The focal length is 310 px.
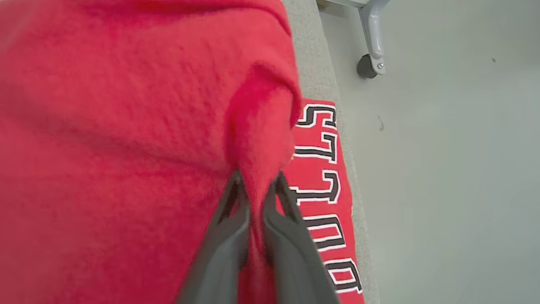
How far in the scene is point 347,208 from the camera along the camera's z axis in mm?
252

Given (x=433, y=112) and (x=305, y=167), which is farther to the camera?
(x=433, y=112)

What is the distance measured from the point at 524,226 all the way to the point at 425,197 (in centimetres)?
46.3

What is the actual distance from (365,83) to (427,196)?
33.0 cm

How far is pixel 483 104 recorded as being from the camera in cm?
104.9

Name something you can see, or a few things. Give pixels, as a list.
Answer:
- metal leg (374, 17)
- garment (63, 145)

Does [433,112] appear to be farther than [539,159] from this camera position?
No

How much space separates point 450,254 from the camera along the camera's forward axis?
0.817 meters

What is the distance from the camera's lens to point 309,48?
0.992ft

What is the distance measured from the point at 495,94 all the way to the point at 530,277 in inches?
22.93

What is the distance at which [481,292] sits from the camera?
83.5 cm

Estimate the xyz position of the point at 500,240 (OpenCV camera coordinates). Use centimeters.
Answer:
(66.9, 25.7, 94.1)

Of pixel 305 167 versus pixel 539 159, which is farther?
pixel 539 159

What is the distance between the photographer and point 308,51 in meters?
0.298

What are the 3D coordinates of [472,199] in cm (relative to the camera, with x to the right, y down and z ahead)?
(57.6, 13.5, 91.9)

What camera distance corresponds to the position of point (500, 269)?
0.907 m

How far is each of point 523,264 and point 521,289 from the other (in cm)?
8.0

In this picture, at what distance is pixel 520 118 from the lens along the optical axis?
113.4 cm
